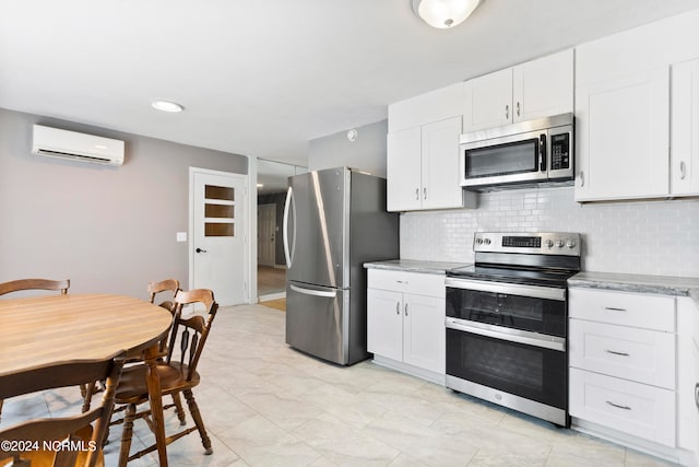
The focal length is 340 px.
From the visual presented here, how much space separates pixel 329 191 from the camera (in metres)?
3.10

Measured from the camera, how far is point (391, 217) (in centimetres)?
344

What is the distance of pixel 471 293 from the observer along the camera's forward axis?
2348 millimetres

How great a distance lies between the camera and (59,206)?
374 cm

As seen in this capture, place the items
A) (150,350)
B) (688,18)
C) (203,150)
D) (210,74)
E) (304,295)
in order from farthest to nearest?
1. (203,150)
2. (304,295)
3. (210,74)
4. (688,18)
5. (150,350)

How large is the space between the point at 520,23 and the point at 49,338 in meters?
2.85

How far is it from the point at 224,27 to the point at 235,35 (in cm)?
9

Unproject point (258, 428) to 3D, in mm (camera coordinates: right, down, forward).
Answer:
(-554, 1180, 2045)

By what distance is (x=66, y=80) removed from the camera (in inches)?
109

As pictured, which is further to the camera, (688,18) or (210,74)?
(210,74)

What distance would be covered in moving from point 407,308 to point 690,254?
183cm

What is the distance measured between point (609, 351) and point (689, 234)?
939mm

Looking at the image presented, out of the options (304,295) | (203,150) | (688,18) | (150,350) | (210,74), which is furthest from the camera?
(203,150)

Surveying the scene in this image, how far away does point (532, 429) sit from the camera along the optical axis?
2.03 metres

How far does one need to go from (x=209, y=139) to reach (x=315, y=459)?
161 inches

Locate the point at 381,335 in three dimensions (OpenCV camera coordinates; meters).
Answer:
(0.28, 0.89, 2.97)

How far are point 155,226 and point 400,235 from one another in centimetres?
326

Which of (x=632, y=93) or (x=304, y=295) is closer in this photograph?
(x=632, y=93)

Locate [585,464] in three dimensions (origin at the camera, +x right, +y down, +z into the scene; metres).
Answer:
(1.20, 1.17, 1.71)

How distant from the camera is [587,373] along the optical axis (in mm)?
1932

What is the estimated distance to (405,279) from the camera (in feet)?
9.18

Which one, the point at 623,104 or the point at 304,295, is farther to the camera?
the point at 304,295

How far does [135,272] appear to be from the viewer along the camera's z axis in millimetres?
4297
